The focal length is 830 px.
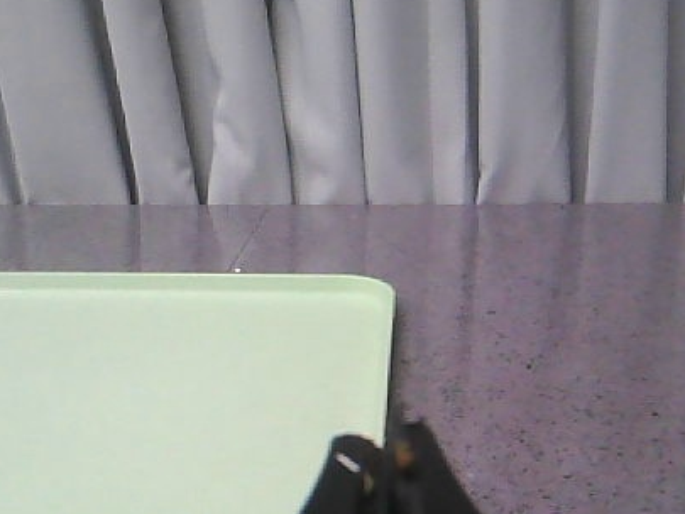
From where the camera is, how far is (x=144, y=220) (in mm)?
727

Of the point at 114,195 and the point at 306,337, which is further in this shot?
the point at 114,195

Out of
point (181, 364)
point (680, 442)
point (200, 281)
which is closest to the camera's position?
point (680, 442)

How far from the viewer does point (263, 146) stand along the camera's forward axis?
2.518 feet

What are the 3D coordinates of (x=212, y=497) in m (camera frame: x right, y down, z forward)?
(-0.049, 0.091, 0.317)

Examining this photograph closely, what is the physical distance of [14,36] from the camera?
741 millimetres

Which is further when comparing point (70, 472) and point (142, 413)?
point (142, 413)

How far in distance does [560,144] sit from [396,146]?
0.478ft

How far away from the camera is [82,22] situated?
739 mm

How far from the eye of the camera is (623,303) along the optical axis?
1.663 feet

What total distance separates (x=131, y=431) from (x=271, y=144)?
443 millimetres

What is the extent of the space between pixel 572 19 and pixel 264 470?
525 mm

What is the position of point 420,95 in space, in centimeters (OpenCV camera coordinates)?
(6.9, -14.3, 73.8)

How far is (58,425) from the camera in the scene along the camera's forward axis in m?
0.372

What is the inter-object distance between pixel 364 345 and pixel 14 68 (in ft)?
1.564

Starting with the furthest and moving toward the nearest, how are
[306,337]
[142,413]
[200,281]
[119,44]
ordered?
1. [119,44]
2. [200,281]
3. [306,337]
4. [142,413]

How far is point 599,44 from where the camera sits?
2.308 feet

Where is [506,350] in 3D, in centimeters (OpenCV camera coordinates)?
(8.8, 5.1, 44.5)

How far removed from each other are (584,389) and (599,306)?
0.379 feet

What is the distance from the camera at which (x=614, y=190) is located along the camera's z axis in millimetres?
748

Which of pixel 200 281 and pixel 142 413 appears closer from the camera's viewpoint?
pixel 142 413

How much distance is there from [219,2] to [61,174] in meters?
0.217

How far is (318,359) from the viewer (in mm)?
433
